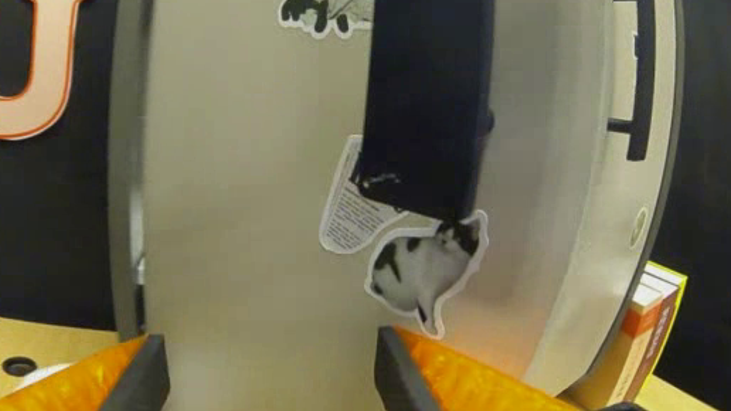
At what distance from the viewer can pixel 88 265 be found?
60.6cm

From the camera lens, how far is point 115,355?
0.119m

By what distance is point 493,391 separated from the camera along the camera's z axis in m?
0.108

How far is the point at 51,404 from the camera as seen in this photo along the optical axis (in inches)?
3.28

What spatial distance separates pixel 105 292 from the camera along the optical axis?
63.2cm

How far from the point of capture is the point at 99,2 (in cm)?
48.8

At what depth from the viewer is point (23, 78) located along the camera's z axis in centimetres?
47.9

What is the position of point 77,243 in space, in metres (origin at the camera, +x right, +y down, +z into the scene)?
(-0.429, 0.082, 0.587)

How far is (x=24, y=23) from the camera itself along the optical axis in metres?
0.452

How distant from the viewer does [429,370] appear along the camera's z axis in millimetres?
120

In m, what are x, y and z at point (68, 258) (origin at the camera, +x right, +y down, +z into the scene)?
(-0.447, 0.112, 0.589)
